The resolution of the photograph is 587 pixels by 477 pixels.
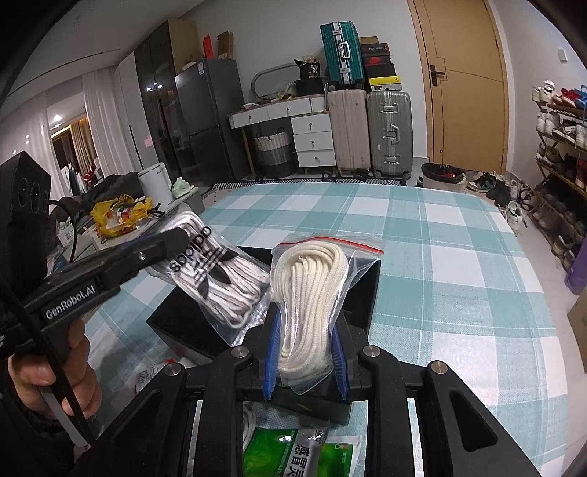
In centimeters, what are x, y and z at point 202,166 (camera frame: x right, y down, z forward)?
(-117.0, -100.9, 225.2)

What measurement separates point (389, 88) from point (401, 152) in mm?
541

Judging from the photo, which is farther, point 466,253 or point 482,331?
point 466,253

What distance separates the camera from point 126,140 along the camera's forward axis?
89.54 inches

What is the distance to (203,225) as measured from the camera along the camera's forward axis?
0.517ft

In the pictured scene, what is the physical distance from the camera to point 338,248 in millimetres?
128

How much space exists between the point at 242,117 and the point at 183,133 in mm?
937

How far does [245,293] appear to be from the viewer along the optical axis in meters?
0.159

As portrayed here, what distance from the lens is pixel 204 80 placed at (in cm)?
154.8

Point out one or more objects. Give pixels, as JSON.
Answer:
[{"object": "green packet", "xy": [294, 453]}, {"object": "black box", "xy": [364, 281]}, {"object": "rope bag", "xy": [312, 294]}]

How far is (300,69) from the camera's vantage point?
1406 millimetres

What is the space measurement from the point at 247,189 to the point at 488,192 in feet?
5.621

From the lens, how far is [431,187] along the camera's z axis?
3.207 ft

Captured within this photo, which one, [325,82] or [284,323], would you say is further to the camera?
[325,82]

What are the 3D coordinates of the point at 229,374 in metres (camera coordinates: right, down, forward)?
(-0.026, 0.041, 0.066)

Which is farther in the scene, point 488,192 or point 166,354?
point 488,192

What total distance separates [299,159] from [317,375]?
2.019m

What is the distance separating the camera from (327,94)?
4.767 ft
